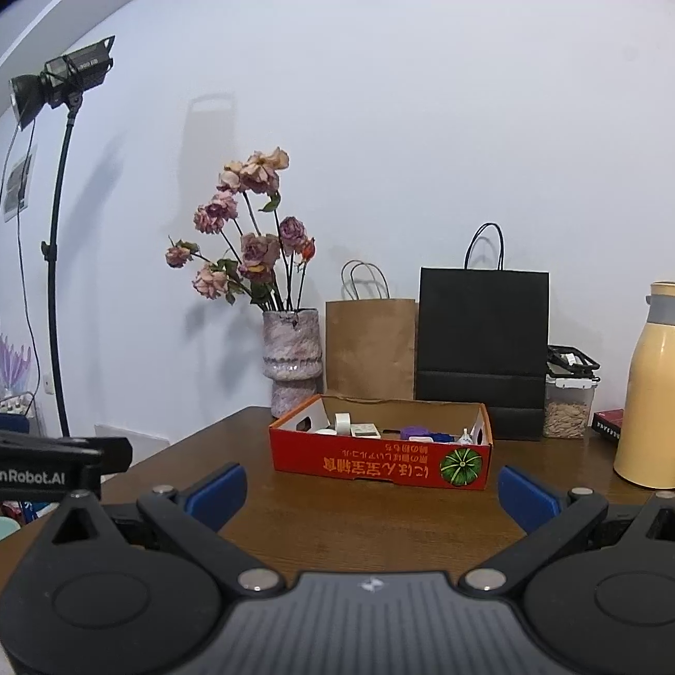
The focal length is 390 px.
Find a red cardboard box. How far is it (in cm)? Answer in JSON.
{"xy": [381, 462], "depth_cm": 54.3}
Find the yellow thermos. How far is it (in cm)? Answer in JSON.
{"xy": [666, 384], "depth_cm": 44.2}
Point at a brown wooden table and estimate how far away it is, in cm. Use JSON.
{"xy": [373, 524], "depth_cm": 44.2}
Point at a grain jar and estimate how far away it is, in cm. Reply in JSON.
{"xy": [568, 410], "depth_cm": 70.2}
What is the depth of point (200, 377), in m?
1.027
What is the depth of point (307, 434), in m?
0.560
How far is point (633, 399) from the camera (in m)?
0.503
